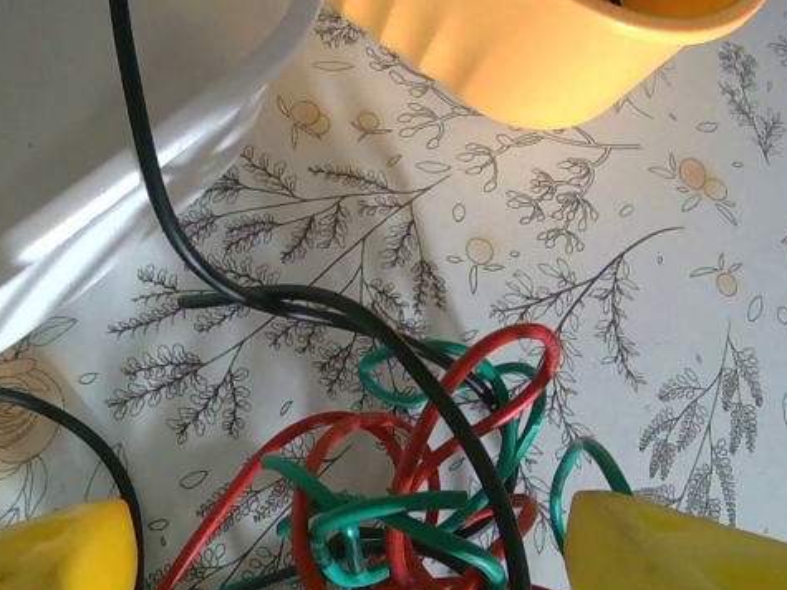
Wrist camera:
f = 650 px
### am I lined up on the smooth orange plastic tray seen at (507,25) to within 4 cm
no

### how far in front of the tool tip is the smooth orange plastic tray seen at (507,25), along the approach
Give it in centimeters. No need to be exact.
around 11 cm

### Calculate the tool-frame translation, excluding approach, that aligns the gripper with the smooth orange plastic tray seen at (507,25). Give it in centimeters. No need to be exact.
4 cm right, 6 cm up

